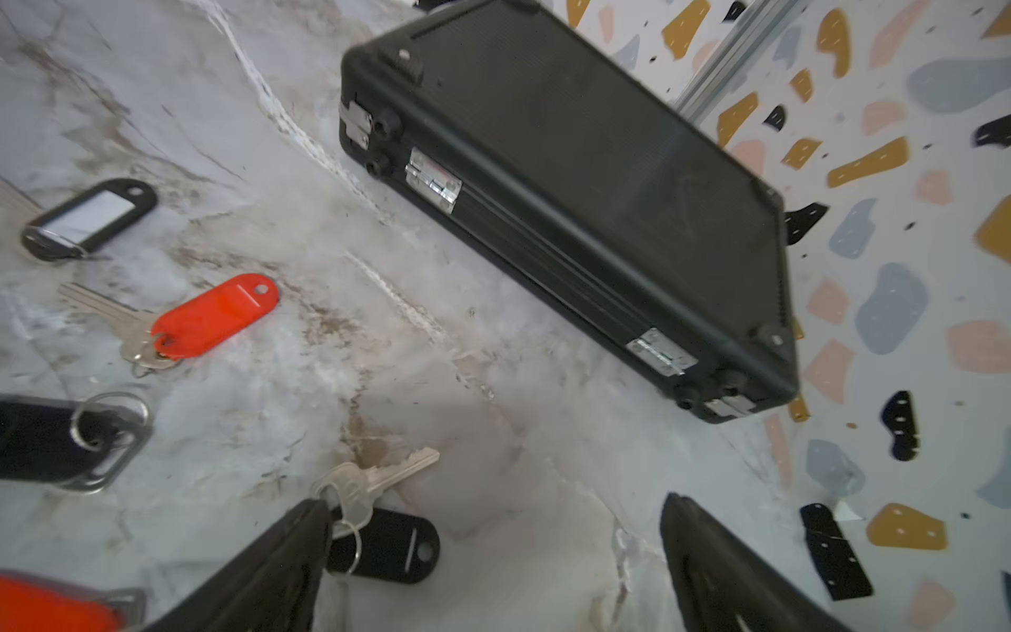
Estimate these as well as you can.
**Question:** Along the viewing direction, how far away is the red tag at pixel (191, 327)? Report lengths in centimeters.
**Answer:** About 14.9 centimeters.

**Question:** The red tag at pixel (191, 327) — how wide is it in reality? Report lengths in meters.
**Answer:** About 0.022 meters.

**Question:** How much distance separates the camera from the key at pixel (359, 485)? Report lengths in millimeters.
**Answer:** About 147 millimeters.

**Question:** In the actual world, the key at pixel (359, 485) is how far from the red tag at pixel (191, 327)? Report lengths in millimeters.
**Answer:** About 94 millimeters.

